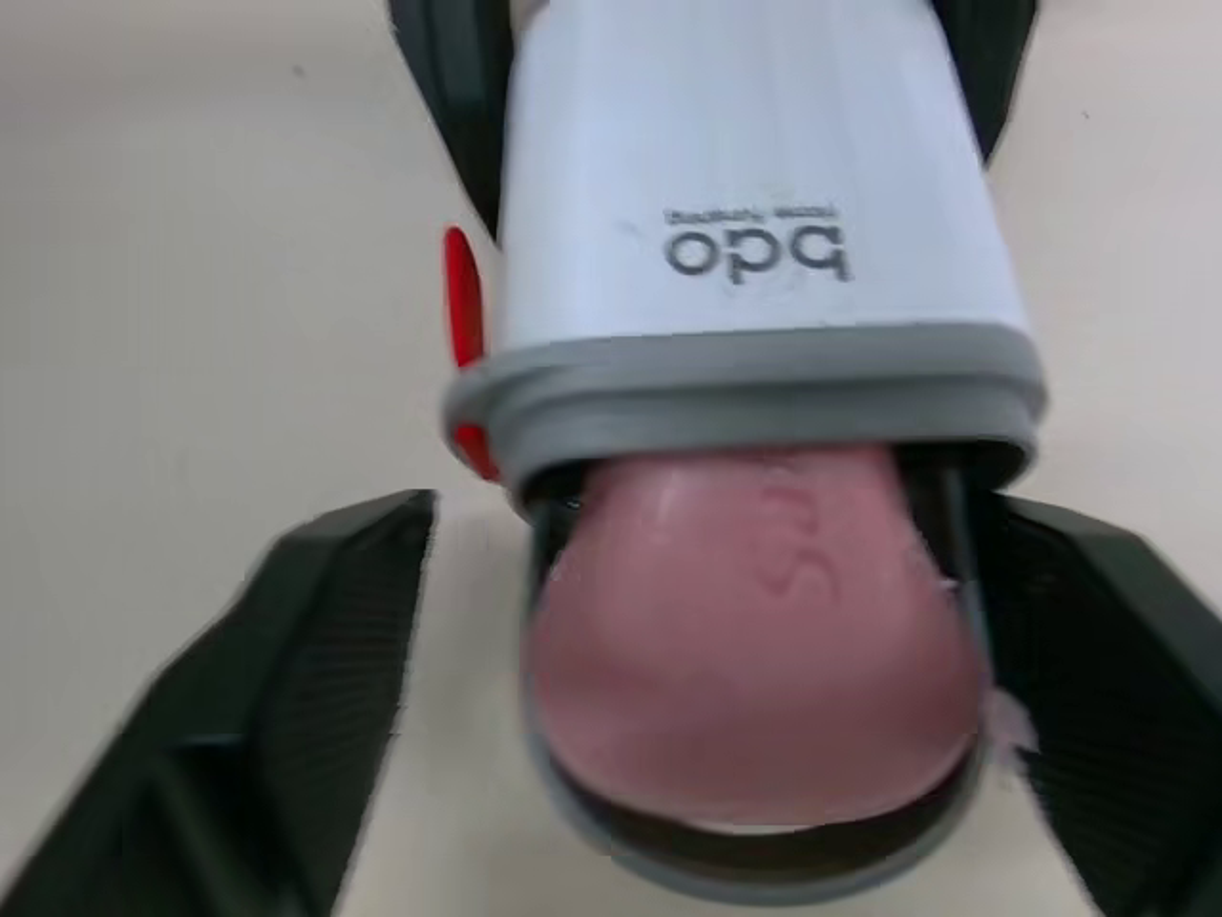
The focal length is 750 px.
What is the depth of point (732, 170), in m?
0.08
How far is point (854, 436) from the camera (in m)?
0.07
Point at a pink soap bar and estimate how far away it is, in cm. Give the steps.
Location: (755, 593)
Endpoints: (745, 451), (757, 823)
Size in the image = √((757 - 745)² + (823 - 451)²) = 372 px
True size ≈ 3.5 cm
Distance = focal length × true size / size in the image = 750 × 3.5 / 372 = 7.1 cm
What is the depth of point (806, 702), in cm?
6.7
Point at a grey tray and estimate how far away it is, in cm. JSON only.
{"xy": [764, 872], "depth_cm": 7.8}
